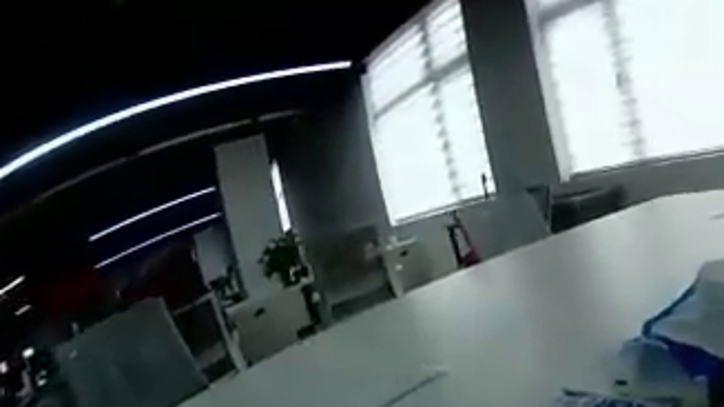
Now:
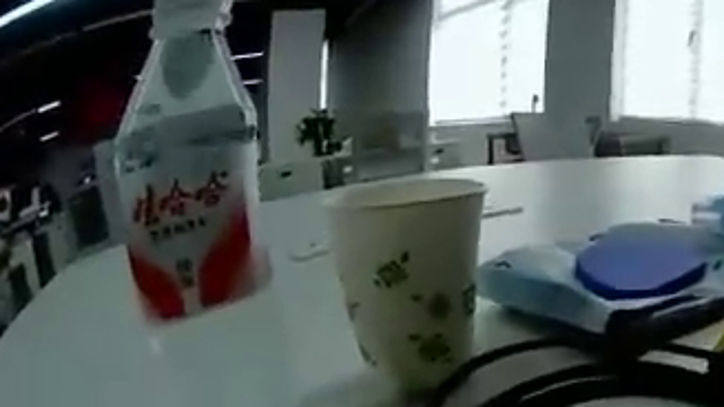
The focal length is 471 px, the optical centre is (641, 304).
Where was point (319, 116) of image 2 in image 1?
[279, 244]
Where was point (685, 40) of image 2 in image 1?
[613, 83]
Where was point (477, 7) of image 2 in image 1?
[407, 98]
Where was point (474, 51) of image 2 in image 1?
[416, 142]
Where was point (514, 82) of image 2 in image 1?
[461, 165]
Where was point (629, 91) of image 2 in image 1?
[573, 148]
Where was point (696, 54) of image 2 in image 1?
[628, 94]
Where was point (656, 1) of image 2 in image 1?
[575, 49]
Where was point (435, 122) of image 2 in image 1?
[396, 222]
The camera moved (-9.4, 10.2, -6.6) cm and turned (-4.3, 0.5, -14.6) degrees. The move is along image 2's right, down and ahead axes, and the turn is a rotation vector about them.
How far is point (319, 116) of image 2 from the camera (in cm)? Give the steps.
In image 1: (279, 244)
Lens distortion: too large to triangulate
Depth by eye ≈ 273.4 cm
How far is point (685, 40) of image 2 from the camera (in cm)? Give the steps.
In image 1: (613, 83)
Lens distortion: too large to triangulate
Depth by eye ≈ 258.6 cm
